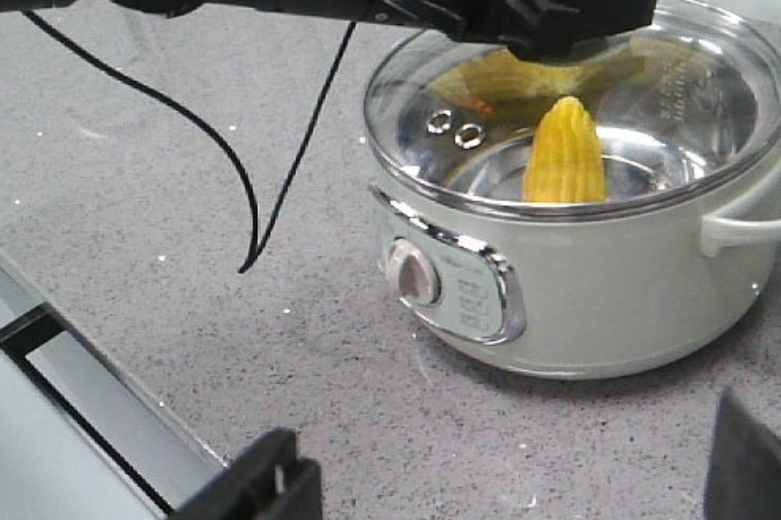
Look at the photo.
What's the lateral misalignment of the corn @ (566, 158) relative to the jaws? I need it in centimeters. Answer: That's 3.8 cm to the right.
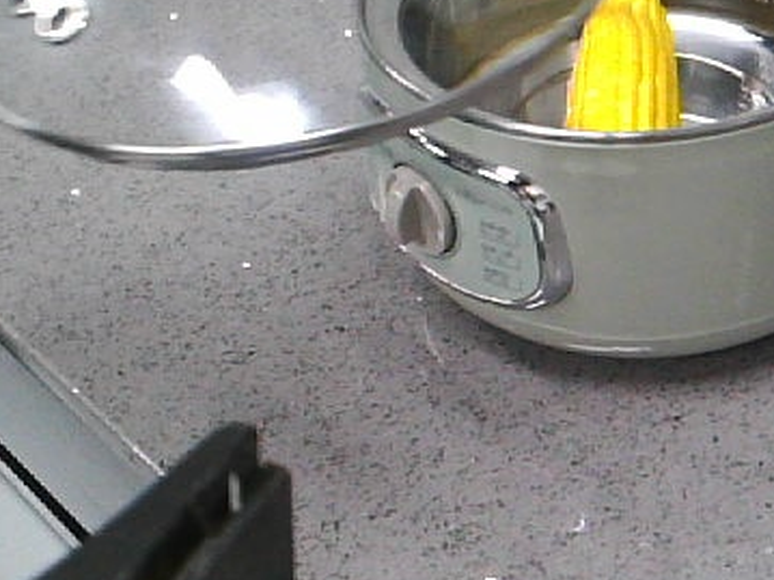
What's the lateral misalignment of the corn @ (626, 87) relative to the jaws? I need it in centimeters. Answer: That's 3.7 cm to the right.
